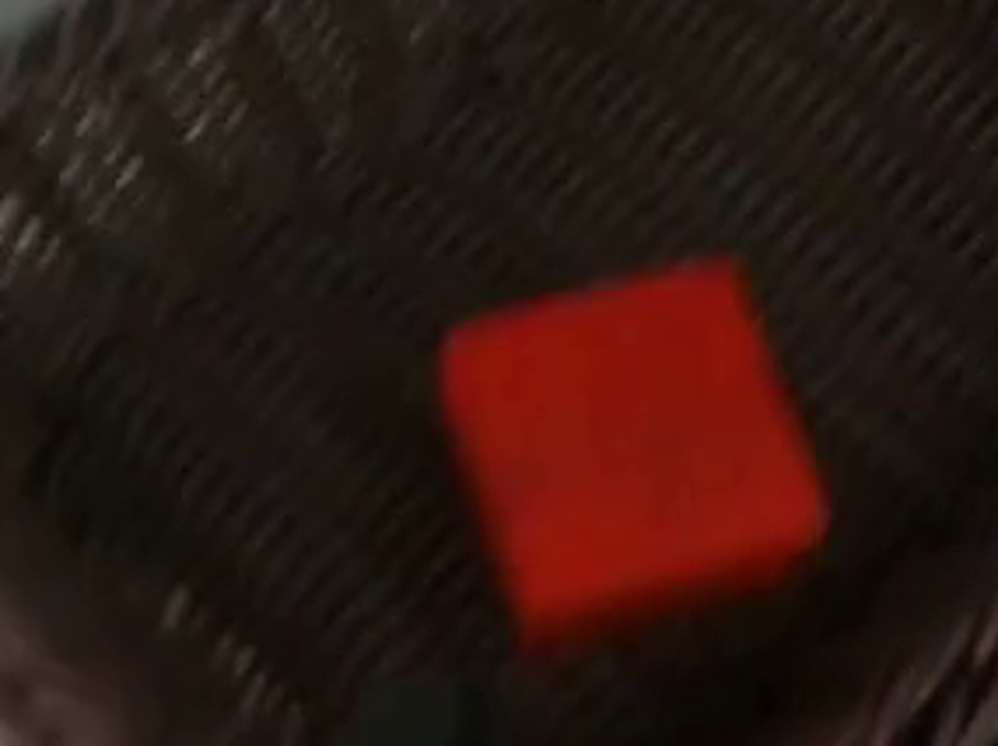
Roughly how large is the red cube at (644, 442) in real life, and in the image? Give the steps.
Physical span ≈ 5.2 cm
Opposite edges: (474, 495), (786, 399)
Apparent span = √((786 − 474)² + (495 − 399)²) = 326 px
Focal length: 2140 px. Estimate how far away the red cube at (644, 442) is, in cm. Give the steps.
Depth = focal length × physical span ÷ apparent span = 2140 × 5.2 ÷ 326 = 34.1 cm
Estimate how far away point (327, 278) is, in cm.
41.0
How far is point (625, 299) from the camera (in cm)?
35.0
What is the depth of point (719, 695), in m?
0.37
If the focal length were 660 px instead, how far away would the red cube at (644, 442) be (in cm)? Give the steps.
Depth = focal length × physical span ÷ apparent span = 660 × 5.2 ÷ 326 = 10.5 cm
